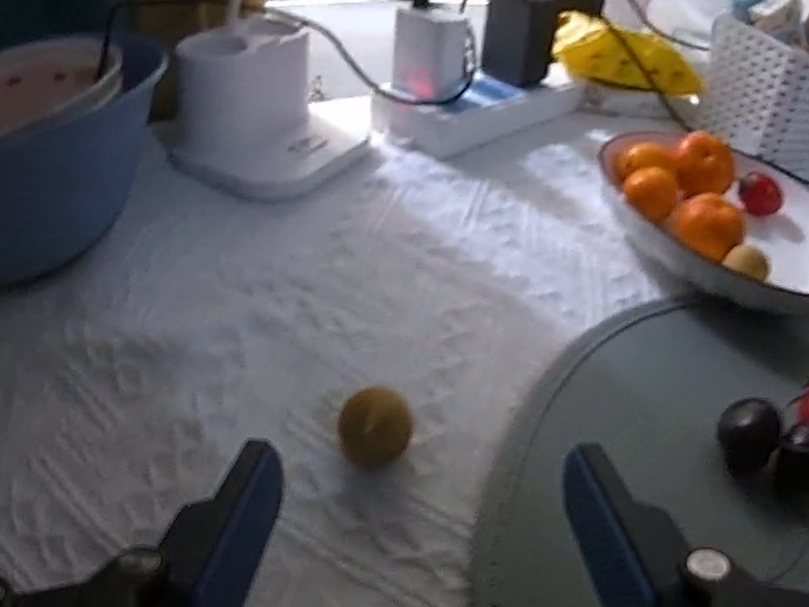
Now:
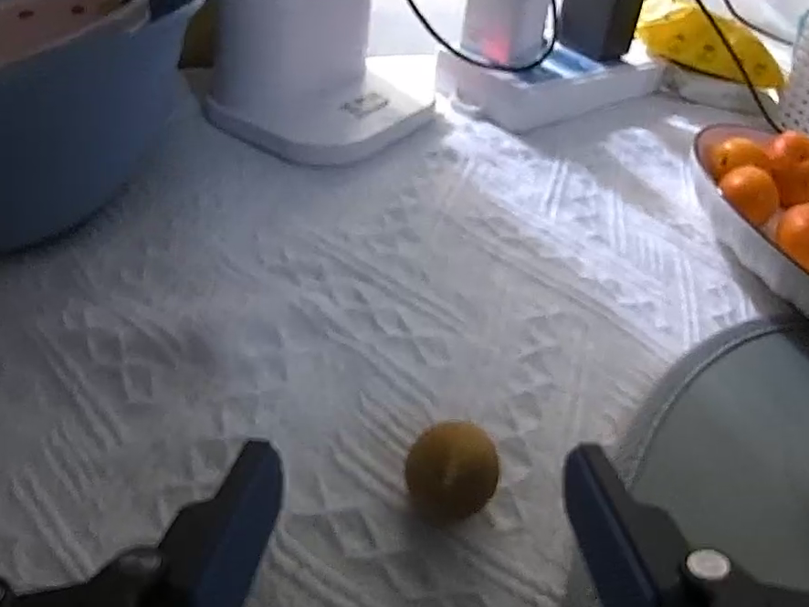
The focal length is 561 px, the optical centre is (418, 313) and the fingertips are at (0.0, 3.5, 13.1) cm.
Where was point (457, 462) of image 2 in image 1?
[375, 416]
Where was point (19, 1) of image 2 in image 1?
[8, 70]
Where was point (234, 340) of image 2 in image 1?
[203, 342]
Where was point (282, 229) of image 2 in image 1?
[240, 253]
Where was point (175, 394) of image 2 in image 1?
[159, 385]
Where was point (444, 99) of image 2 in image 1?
[378, 135]
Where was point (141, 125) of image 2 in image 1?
[120, 174]
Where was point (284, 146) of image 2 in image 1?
[240, 185]
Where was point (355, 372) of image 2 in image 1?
[302, 361]
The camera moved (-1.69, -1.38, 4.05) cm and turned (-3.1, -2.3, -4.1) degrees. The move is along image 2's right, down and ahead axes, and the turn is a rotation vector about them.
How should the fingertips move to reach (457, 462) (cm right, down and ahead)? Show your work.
Same point in image 1: (375, 416)
Lens distortion: small
With the camera's turn undone = (375, 416) rotated by (3.1, 2.3, 4.1) degrees = (392, 382)
Parallax in y = 382 − 462 = -80 px
Pixels from centre = 382 − 313 = 69 px
Depth = (focal length × move down − pixels from centre × move ahead) / parallax = (561 × (-1.38) − 69 × 4.05) / (-80) = (-774.18 − 279.45) / (-80) = -1053.63 / (-80) = 13.2 cm
Right of the camera = (x − centre x) × depth / focal length = (457 − 418) × 13.2 / 561 = 0.9 cm
Down from the camera = (y − centre y) × depth / focal length = (462 − 313) × 13.2 / 561 = 3.5 cm
Offset = (right, down, depth) − fingertips = (0.9, 3.5, 13.2) − (0.0, 3.5, 13.1) = (0.9, 0.0, 0.1) cm
Is that point where the fingertips would close? yes
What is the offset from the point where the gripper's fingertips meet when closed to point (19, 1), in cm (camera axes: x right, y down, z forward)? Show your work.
Same point in image 1: (8, 70)
Lens distortion: noticeable, but triangulation still works here
With the camera's turn undone = (8, 70) rotated by (3.1, 2.3, 4.1) degrees = (51, 12)
Parallax in x = 51 − 19 = 32 px
Pixels from centre = 51 − 418 = -367 px
Depth = (focal length × move right − pixels from centre × move ahead) / parallax = (561 × (-1.69) − (-367) × 4.05) / 32 = (-948.09 − (-1486.35)) / 32 = 538.26 / 32 = 16.8 cm
Right of the camera ≈ -17.3 cm
Down from the camera ≈ -13.5 cm
Offset = (right, down, depth) − fingertips = (-17.3, -13.5, 16.8) − (0.0, 3.5, 13.1) = (-17.3, -17.0, 3.7) cm
Is that point where the fingertips would close? no
